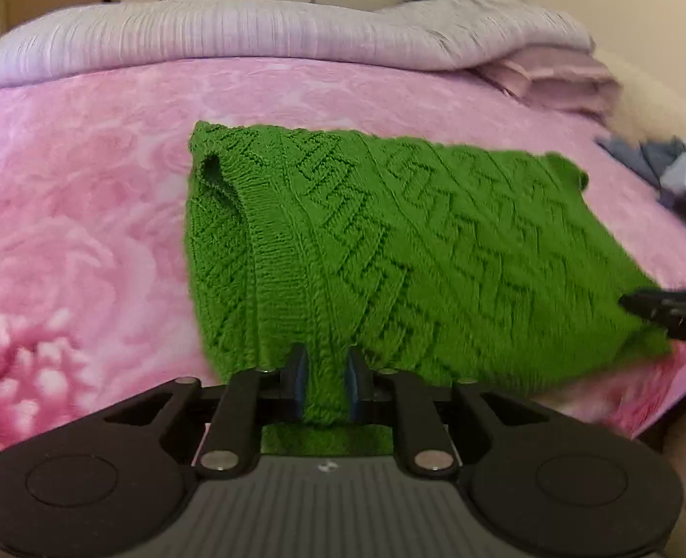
Query: please estimate depth for the pink rose blanket @ (64,248)
Result: 8.0 in.
Query: How much farther off is point (619,384) than point (397,339)?
Result: 1.3 in.
Query: What is the distance between the camera and point (397,81)?
Result: 27.0 in.
Query: Compute the depth of point (207,34) in camera coordinates.
Result: 23.8 in.
Query: Calculate the distance from the pink rose blanket @ (64,248) to point (209,50).
Result: 24.9 in.
Query: How far back from the lens is point (48,65)?
Result: 19.9 in.
Query: Find the depth of point (286,57).
Result: 27.3 in.
